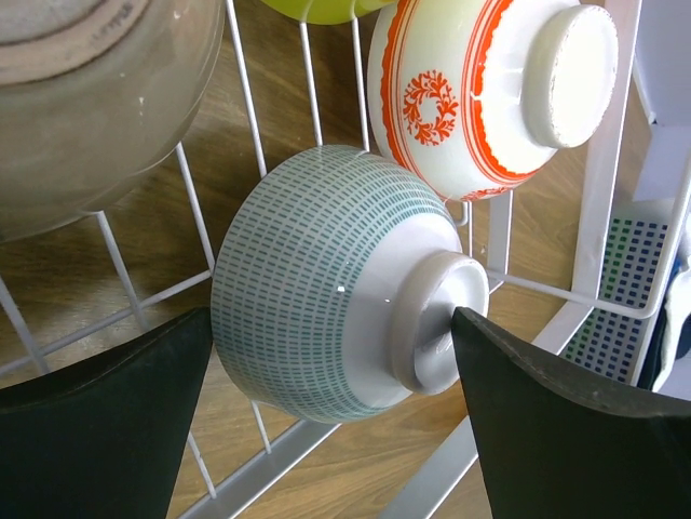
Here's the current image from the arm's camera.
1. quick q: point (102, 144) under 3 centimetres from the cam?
No.
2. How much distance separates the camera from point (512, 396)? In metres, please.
0.094 metres.
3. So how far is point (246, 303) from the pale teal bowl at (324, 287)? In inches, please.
1.0 inches.
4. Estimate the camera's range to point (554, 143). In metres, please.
0.160 metres.
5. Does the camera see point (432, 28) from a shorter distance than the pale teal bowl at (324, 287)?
No.
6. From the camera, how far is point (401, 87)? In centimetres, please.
15.7 centimetres.
